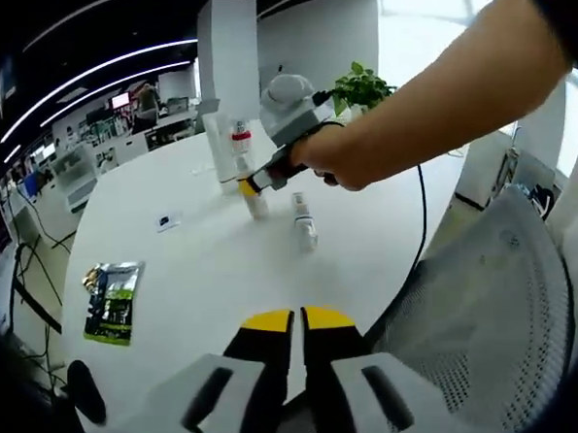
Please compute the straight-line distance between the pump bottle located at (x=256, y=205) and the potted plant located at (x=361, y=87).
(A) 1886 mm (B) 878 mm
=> B
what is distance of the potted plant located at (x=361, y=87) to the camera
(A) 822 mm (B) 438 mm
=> A
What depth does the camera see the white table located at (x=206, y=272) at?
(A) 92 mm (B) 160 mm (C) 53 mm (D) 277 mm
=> D
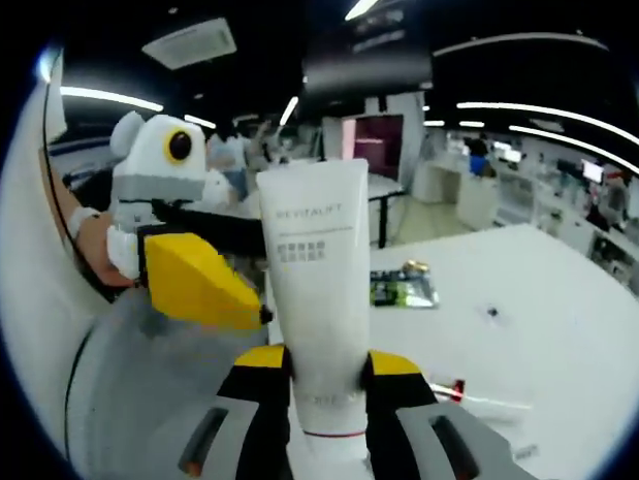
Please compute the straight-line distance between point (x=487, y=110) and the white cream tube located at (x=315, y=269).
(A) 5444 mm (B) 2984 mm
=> A
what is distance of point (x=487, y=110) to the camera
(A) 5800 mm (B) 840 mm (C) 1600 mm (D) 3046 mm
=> D
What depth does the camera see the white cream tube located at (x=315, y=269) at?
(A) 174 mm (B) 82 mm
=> B
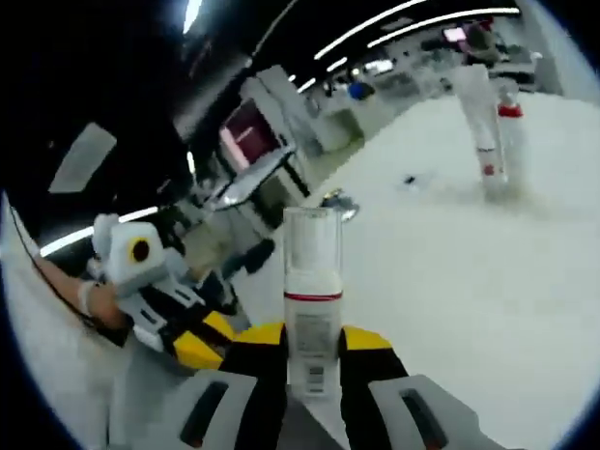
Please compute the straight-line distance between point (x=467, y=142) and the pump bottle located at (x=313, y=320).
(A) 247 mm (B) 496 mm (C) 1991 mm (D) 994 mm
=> B
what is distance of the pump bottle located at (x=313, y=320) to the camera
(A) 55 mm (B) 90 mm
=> B
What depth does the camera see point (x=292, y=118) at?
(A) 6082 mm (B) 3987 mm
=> B
